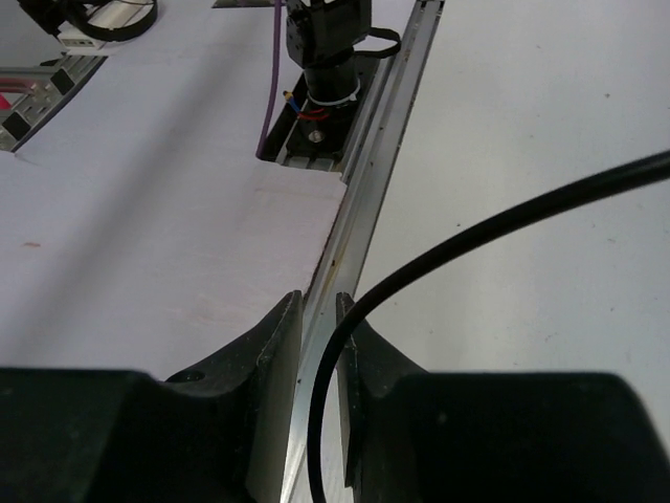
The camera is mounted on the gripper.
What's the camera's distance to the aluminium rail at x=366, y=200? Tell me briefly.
Maybe 0.424 meters.
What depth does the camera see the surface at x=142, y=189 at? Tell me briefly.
0.490 meters, roughly.
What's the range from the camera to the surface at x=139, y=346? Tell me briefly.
0.364 meters.
